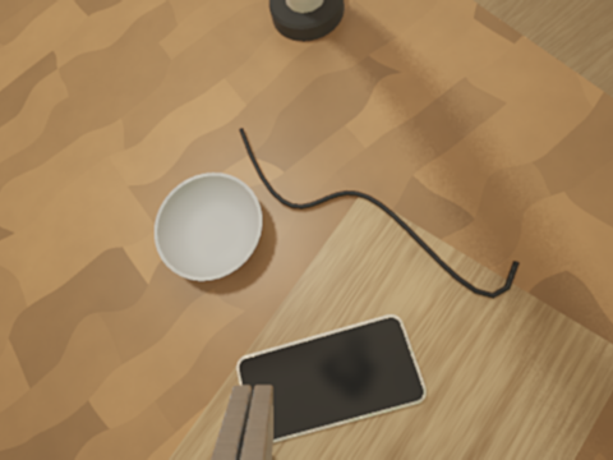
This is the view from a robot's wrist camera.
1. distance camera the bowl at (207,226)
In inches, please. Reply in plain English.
Approximately 15.9 in.
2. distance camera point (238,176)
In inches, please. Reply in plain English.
Approximately 16.5 in.
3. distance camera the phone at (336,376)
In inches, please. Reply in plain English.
Approximately 13.4 in.
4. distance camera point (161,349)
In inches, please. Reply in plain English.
Approximately 14.8 in.
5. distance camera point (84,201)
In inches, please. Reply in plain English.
Approximately 17.1 in.
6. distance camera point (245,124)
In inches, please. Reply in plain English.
Approximately 17.2 in.
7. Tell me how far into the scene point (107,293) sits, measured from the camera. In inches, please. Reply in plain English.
15.7 in.
